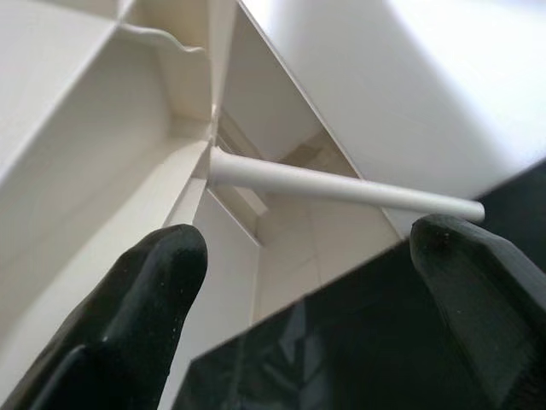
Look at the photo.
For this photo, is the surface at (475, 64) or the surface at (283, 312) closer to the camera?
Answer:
The surface at (475, 64), it seems.
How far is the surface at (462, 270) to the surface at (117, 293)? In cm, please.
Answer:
Estimated: 7.2 centimeters.
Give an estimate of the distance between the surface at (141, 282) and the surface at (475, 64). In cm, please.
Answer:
Estimated: 54.2 centimeters.
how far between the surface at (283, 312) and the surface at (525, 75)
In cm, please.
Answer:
About 53.0 centimeters apart.
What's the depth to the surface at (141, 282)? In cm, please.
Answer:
Somewhere near 6.7 centimeters.
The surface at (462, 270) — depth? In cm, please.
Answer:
The surface at (462, 270) sits about 7.7 centimeters away.
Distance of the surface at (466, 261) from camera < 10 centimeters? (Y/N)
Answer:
Y
